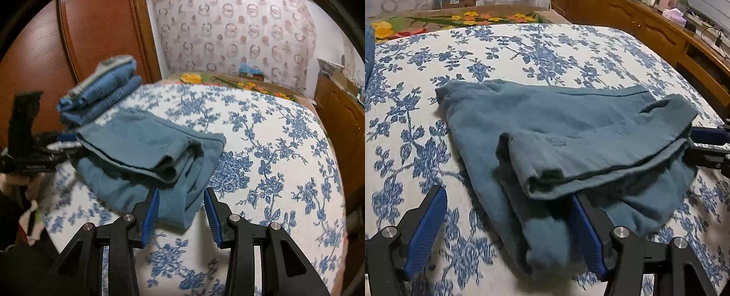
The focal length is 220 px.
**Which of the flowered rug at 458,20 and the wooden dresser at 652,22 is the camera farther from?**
the wooden dresser

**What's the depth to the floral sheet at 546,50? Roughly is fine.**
about 0.29 m

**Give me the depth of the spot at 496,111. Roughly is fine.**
about 0.17 m

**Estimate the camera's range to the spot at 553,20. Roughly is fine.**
about 1.17 m

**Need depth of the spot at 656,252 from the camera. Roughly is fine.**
about 0.07 m

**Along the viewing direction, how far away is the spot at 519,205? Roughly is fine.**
about 0.11 m

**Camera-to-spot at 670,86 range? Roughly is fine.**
about 0.32 m

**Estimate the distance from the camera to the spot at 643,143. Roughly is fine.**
about 0.15 m

